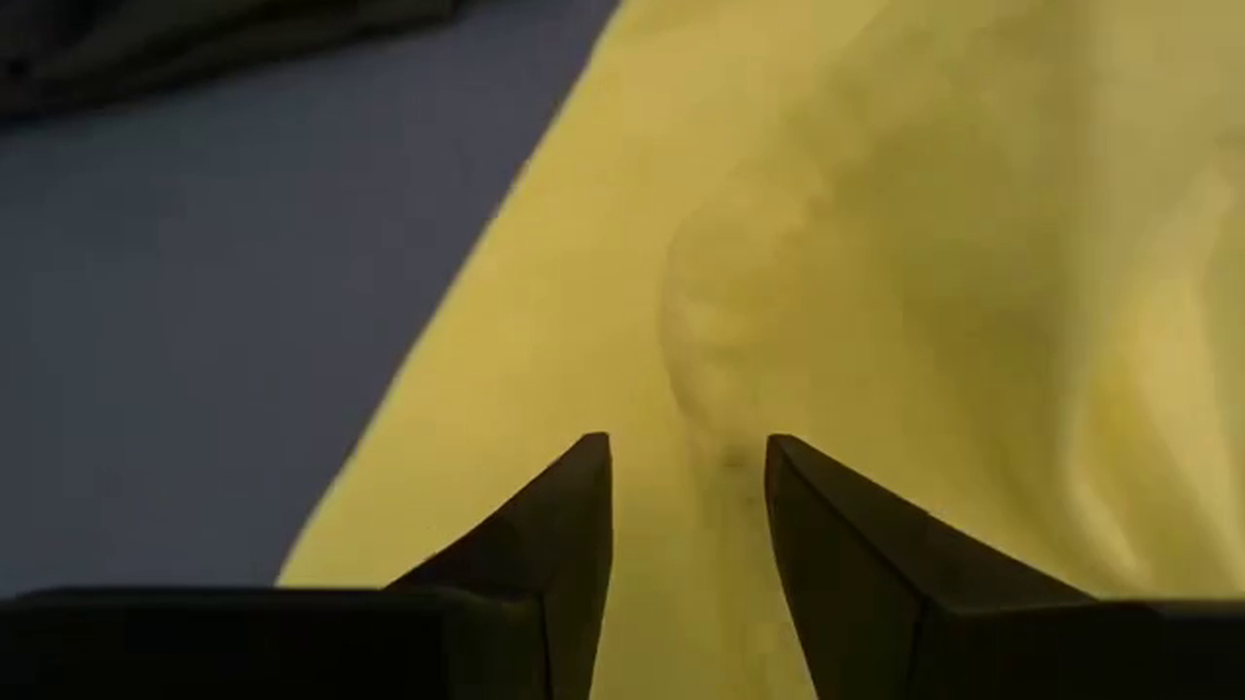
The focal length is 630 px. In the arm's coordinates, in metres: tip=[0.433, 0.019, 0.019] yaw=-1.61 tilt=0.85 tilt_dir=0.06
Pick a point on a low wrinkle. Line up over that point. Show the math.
Low wrinkle: at (703, 370)
Going straight down, the gripper lands at: (687, 495)
Error right in the image ≈ 0.005 m
Error up in the image ≈ 0.027 m
Image right, in the arm's axes = (cos(yaw), sin(yaw)) = (cos(-1.61), sin(-1.61)) = (-0.039, -0.999)
Image up, in the arm's axes = (-sin(yaw), cos(yaw)) = (0.999, -0.039)
Move = error right * image right + error up * image up = 0.005 * (-0.039, -0.999) + 0.027 * (0.999, -0.039) = (0.027, -0.006) m
New position = tip + move = (0.433, 0.019) + (0.027, -0.006) = (0.460, 0.013) m
Length of the move = sqrt(0.027^2 + (-0.006)^2) = 0.028 m
Already lined up (within 0.02 m)? 0.028 >= 0.02, so no
